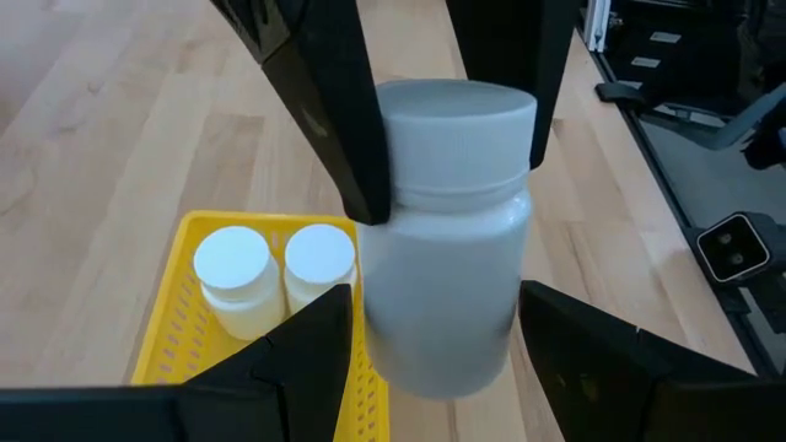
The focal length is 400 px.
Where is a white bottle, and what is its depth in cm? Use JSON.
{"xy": [440, 257], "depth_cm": 7.7}
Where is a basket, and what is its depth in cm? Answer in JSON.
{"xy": [187, 344], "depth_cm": 21.4}
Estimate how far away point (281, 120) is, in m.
0.355
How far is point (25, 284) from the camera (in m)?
0.243
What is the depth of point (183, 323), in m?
0.210
